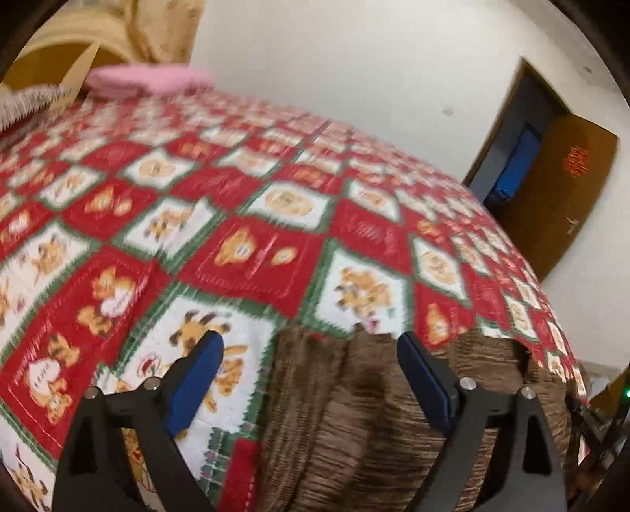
As far as I can tell, the point at (x=175, y=226) is 19.2 cm from the camera.
Between the point at (x=115, y=293) and the point at (x=197, y=122), the greater distance from the camera belongs to the point at (x=197, y=122).
From where the picture was taken, the point at (x=327, y=381) is about 10.8 cm away.
The estimated depth of the point at (x=208, y=318) from the camera is 13.7 cm.
The nearer to the camera, of the point at (x=368, y=106) and the point at (x=423, y=241), is the point at (x=423, y=241).
From the point at (x=208, y=318) to the point at (x=423, y=241) it is 28.0 cm.
